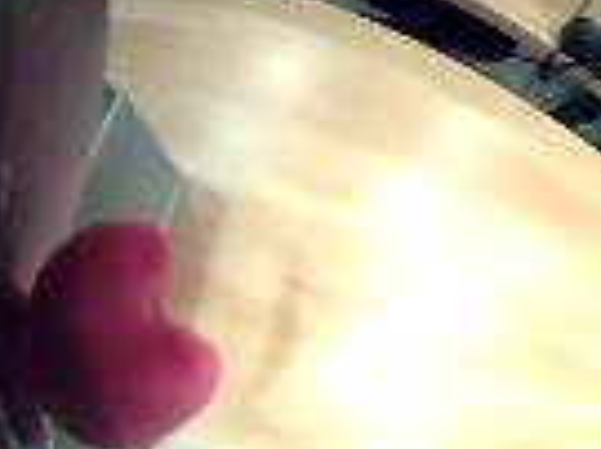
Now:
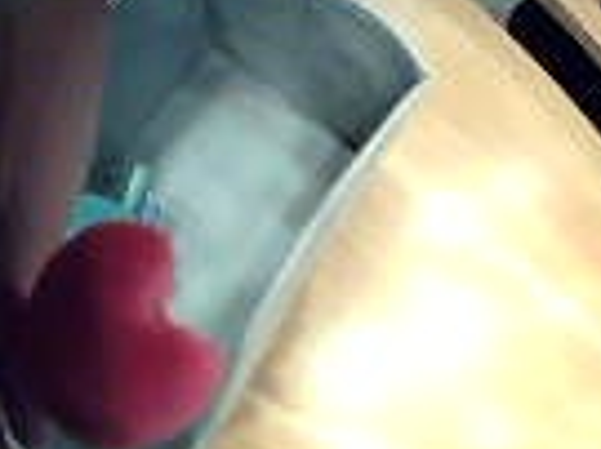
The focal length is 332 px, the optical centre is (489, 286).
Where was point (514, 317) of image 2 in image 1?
[372, 275]
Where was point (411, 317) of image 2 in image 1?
[255, 309]
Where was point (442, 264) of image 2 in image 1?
[271, 245]
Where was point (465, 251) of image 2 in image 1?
[292, 223]
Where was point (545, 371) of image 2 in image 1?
[434, 322]
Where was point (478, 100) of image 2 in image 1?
[274, 70]
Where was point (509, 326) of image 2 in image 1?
[370, 286]
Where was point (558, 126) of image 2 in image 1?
[378, 60]
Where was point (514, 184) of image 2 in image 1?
[333, 136]
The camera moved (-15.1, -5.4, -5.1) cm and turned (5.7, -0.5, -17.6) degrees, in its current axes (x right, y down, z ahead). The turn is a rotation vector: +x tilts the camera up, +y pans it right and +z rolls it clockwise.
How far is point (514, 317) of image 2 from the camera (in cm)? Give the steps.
Match in image 1: (372, 275)
Lens distortion: small
With the camera's turn undone = (372, 275) rotated by (-5.7, 0.5, 17.6) degrees = (379, 273)
Disparity in x = 379 - 514 = -135 px
Pixels from centre = 379 - 489 = -110 px
Depth = (focal length · move right - pixels from centre · move ahead) / disparity = (332 · (-15.1) - (-110) · (-5.1)) / (-135) = (-5013.2 - 561) / (-135) = -5574.2 / (-135) = 41.3 cm
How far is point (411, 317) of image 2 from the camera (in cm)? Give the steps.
Match in image 1: (255, 309)
Lens distortion: too large to triangulate
Depth ≈ 34.4 cm
